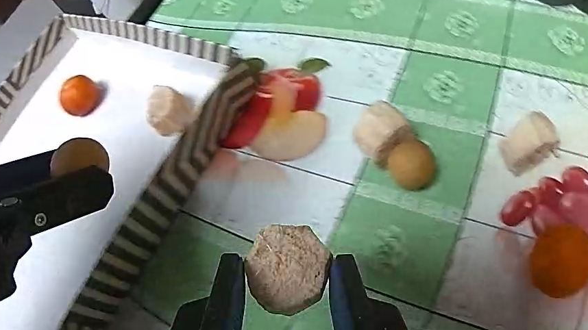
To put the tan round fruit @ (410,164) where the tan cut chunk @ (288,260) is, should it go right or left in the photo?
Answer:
left
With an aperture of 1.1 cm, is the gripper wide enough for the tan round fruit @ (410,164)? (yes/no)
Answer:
no
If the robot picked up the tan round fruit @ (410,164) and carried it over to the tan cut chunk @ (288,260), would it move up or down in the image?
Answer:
down
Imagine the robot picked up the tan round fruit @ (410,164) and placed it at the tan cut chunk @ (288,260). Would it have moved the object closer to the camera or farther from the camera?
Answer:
closer
